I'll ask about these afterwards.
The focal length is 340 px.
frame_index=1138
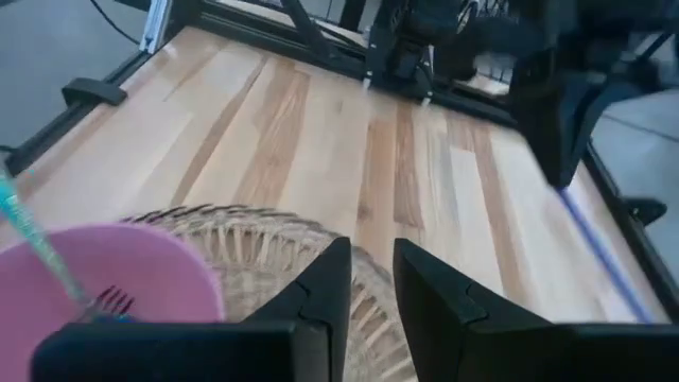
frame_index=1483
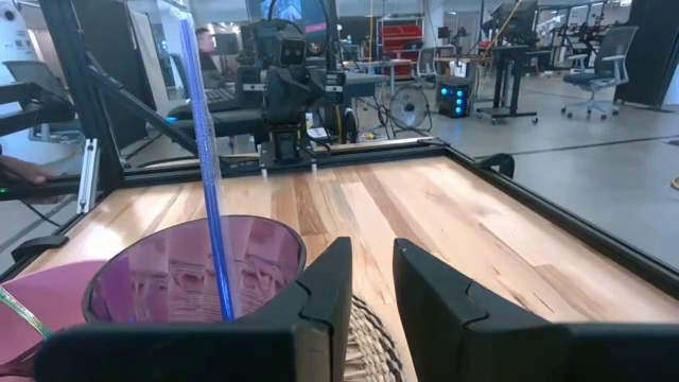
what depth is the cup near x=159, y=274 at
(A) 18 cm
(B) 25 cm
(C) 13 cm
A
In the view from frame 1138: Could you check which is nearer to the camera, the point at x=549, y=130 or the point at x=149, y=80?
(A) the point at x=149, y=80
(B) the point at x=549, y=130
B
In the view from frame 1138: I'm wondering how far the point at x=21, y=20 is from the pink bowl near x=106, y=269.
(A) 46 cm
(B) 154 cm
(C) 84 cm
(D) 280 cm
A
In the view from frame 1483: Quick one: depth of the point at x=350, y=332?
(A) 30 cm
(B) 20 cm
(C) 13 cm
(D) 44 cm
A
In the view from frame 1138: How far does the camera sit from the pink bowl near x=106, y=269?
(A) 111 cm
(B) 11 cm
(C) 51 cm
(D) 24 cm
D
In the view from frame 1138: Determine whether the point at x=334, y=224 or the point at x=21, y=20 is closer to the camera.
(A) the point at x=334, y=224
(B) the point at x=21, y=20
A
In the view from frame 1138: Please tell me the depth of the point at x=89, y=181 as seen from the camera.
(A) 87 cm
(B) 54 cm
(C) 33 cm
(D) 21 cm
C
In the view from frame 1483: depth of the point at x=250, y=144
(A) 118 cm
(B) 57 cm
A
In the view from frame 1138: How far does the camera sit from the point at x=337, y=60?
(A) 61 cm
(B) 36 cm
A
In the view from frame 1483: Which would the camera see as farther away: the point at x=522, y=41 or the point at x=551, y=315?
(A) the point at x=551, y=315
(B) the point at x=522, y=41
B
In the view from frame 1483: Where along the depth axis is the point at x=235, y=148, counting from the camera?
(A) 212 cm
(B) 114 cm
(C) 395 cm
B
